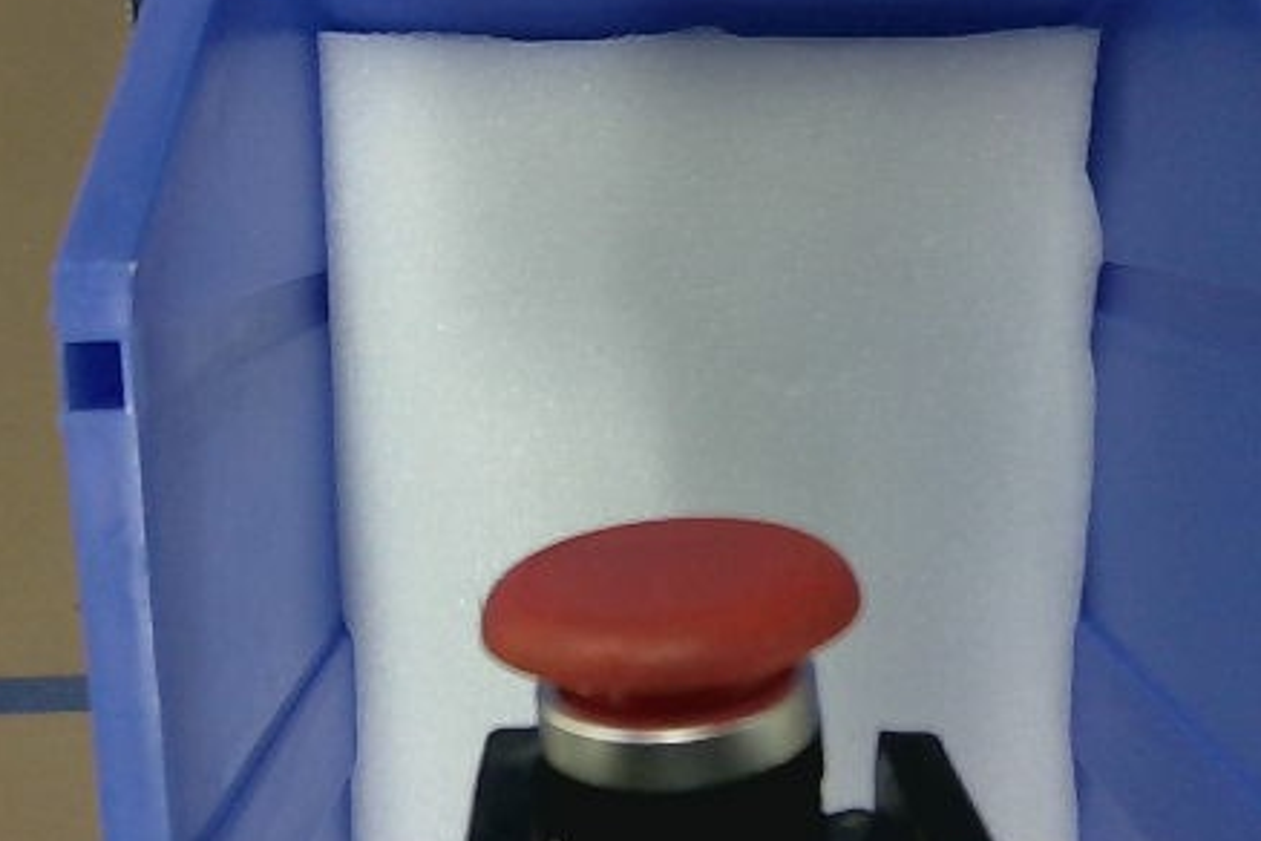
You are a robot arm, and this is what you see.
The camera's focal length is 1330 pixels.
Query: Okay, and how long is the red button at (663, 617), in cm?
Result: around 3.9 centimetres
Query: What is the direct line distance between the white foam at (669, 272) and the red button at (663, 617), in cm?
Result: I'd say 17.3 centimetres.
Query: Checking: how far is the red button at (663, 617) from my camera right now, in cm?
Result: Estimated at 13.1 centimetres.
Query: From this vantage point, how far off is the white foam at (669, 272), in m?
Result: Looks like 0.300 metres.
